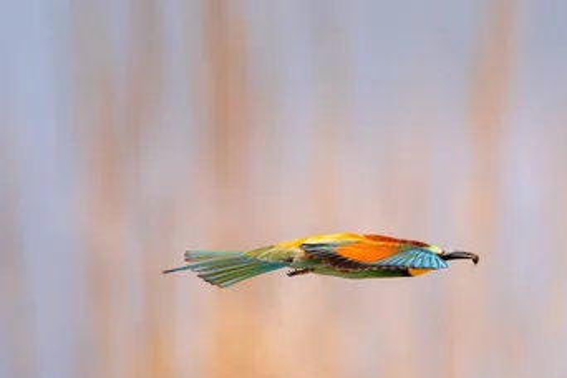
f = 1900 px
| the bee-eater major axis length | 27 cm. |
